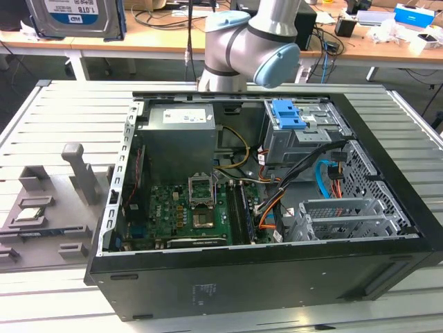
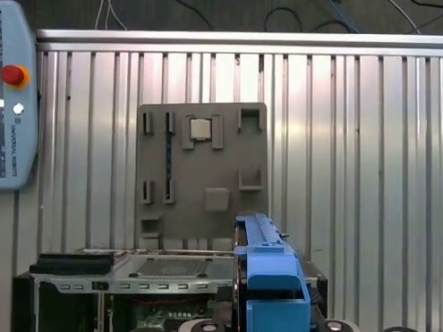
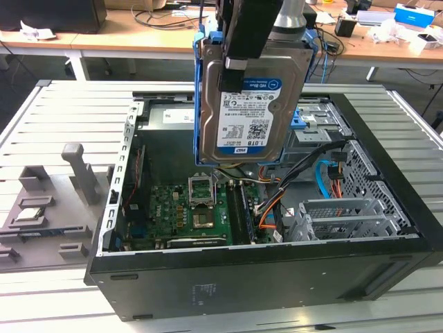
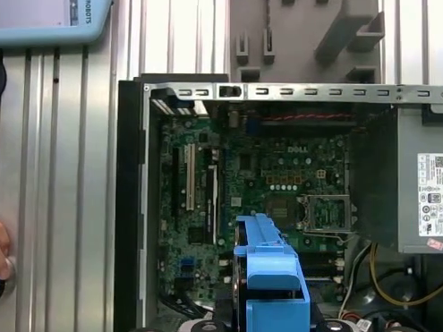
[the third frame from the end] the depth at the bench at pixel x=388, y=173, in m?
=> 0.568 meters
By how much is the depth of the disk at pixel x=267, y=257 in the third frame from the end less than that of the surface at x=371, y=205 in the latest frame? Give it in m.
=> 0.257 meters
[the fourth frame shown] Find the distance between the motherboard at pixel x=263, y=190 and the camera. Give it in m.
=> 0.466 meters
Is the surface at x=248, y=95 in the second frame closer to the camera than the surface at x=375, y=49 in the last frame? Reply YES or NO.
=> NO
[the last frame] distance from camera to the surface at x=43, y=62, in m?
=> 0.512 meters
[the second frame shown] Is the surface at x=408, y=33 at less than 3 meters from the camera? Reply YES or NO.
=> YES
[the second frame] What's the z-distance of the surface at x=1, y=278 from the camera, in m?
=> 0.595 meters
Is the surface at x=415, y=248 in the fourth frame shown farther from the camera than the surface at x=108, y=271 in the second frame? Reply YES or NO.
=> NO
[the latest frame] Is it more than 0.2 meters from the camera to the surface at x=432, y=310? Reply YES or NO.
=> YES
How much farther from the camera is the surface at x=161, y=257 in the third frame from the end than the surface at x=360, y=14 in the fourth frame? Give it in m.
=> 0.177 meters
